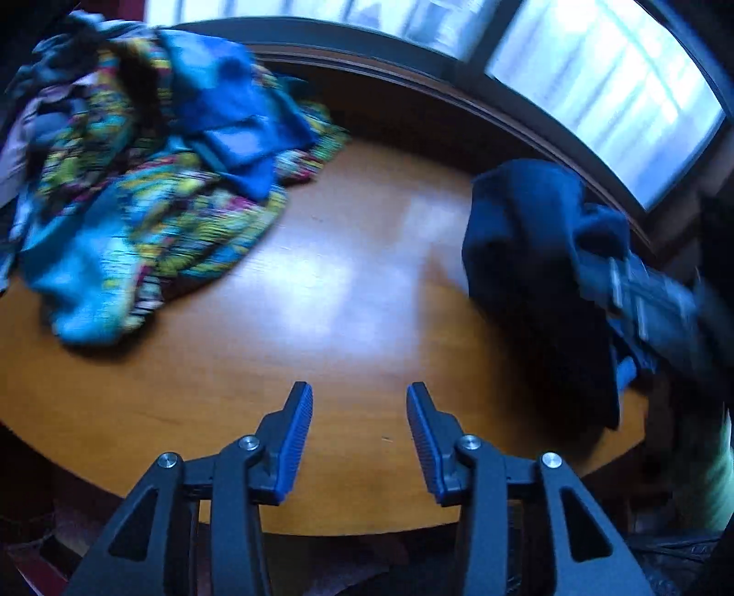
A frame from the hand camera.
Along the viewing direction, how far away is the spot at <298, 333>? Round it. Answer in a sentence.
The spot at <298, 333> appears at a camera distance of 18 centimetres.

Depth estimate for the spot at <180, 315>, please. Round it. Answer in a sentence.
The spot at <180, 315> appears at a camera distance of 16 centimetres.

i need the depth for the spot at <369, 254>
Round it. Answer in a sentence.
The image puts the spot at <369, 254> at a depth of 22 centimetres.

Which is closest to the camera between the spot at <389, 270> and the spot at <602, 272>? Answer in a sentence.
Of the spot at <602, 272> and the spot at <389, 270>, the one nearer the lens is the spot at <602, 272>.

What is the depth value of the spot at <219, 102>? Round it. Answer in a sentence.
The range from the camera to the spot at <219, 102> is 16 centimetres.

